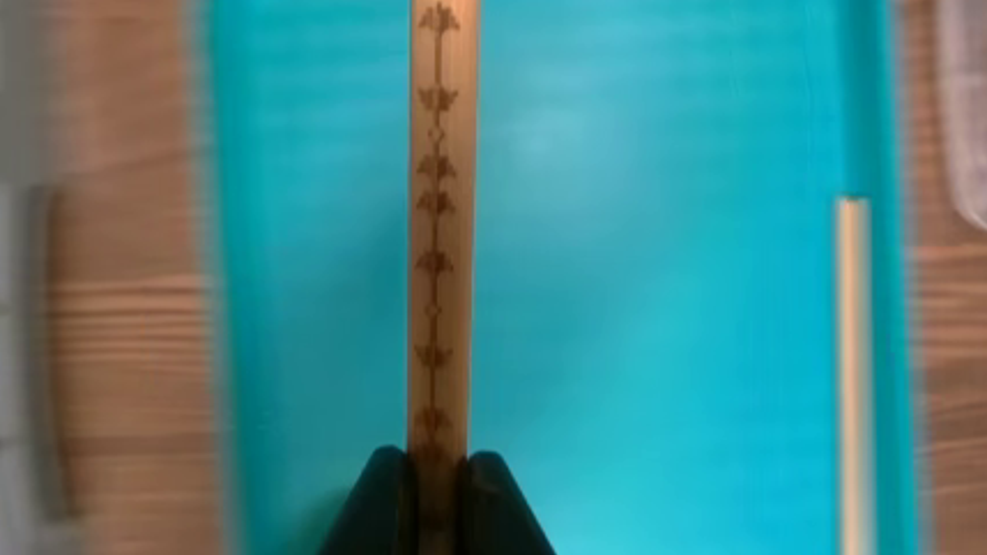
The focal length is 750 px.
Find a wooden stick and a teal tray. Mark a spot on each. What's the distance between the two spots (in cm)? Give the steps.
Wooden stick: pixel (857, 388), depth ≈ 33.5 cm
Teal tray: pixel (693, 116), depth ≈ 33.6 cm
Gap across the image ≈ 14.3 cm
Depth gap = 33.6 − 33.5 = 0.1 cm
Total distance = √(gap across the image² + depth gap²) = √(14.3² + 0.1²) = 14.3 cm
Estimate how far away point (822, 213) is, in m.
0.336
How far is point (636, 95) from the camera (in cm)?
33.6
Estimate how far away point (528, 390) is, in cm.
34.0
